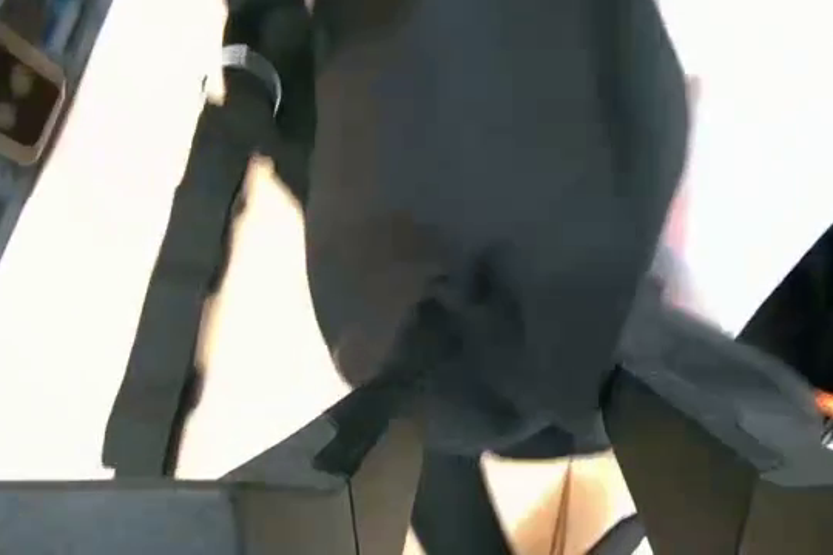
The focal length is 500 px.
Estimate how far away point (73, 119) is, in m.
0.25
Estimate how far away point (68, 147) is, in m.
0.25
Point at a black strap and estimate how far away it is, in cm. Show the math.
Position in the image: (159, 386)
Edges: (154, 266), (218, 285)
Apparent size = sqrt((218 - 154)**2 + (285 - 266)**2) = 67 px
True size ~ 3.2 cm
Distance from the camera = focal length * true size / apparent size = 500 * 3.2 / 67 = 23.9 cm
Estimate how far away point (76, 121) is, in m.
0.25
